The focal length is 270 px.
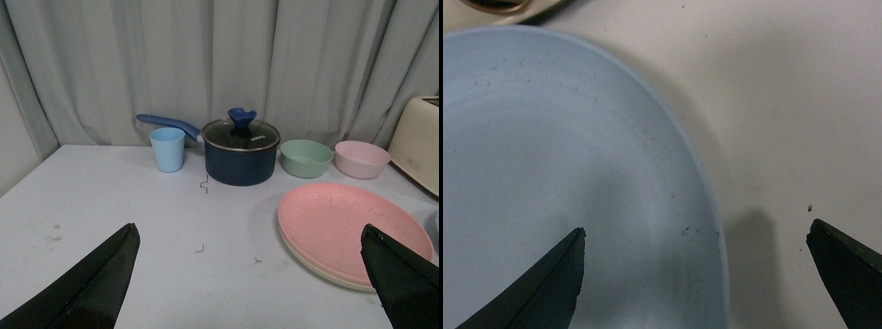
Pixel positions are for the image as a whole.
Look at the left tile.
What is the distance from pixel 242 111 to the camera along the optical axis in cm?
58.8

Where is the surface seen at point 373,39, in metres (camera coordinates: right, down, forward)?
(0.315, -0.264, 0.553)

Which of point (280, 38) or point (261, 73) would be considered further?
point (261, 73)

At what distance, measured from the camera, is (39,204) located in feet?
1.705

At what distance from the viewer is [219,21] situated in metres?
0.533

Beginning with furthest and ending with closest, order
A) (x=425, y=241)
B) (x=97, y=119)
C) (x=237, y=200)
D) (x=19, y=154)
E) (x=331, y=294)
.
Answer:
(x=97, y=119) > (x=19, y=154) > (x=237, y=200) > (x=425, y=241) > (x=331, y=294)

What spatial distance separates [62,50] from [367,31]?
62.9 centimetres

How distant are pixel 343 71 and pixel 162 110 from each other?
16.40 inches

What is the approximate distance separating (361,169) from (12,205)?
717 millimetres

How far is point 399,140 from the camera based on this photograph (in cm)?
63.8

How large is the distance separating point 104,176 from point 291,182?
0.412 meters

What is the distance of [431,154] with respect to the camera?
1.802ft

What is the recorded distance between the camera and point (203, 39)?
0.566m

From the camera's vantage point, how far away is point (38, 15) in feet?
1.723

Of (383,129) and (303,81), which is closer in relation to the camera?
(303,81)

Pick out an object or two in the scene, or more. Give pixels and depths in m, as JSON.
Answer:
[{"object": "pink plate", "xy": [349, 226], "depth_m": 0.467}]

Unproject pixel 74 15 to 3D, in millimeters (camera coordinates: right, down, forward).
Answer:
(-287, -305, 536)

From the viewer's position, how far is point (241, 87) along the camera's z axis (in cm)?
62.1
